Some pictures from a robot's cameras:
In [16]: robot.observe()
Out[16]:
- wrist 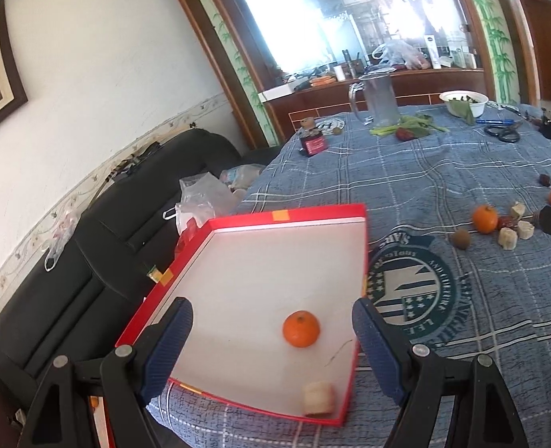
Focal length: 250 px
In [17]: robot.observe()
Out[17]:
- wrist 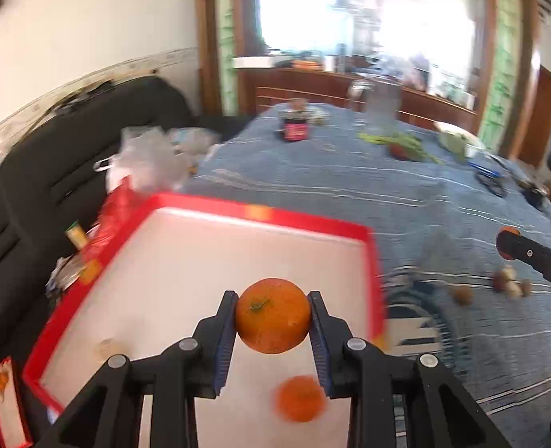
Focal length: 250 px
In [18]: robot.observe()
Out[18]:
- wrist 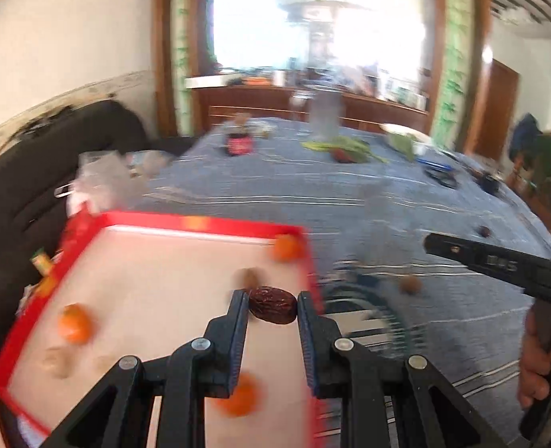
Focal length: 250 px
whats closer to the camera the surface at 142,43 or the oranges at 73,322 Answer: oranges at 73,322
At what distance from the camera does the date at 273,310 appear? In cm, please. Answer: 11.9
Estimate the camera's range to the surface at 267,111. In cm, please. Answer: 107.3
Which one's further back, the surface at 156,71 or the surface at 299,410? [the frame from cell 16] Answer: surface at 156,71
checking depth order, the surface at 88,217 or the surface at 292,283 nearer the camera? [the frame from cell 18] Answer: surface at 292,283
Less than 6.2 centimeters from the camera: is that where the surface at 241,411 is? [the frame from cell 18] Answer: No.
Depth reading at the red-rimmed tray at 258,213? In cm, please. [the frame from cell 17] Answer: 26.8
